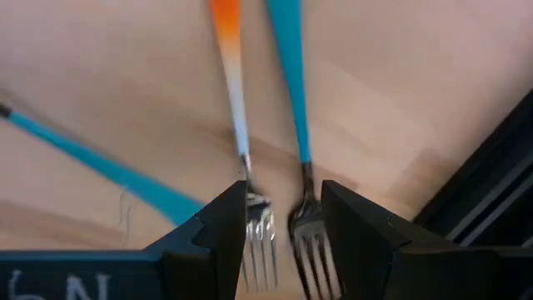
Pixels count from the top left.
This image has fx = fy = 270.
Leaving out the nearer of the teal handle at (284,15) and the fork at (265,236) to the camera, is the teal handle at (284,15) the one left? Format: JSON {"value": "no"}
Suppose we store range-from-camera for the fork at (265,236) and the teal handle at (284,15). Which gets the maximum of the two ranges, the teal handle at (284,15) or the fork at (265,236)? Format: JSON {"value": "the fork"}
